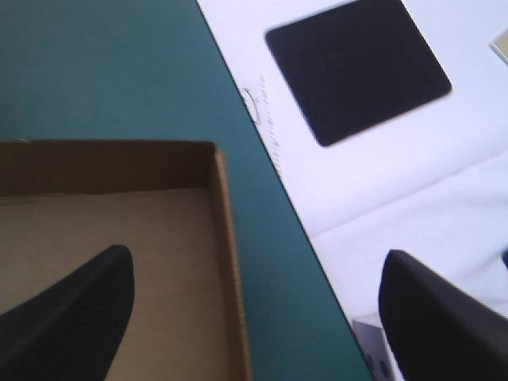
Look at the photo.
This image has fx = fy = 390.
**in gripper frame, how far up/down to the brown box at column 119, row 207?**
Down 76 millimeters.

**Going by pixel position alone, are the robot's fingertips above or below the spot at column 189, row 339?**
Above.

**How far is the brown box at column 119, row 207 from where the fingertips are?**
248 millimeters.

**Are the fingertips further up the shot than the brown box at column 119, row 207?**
No.

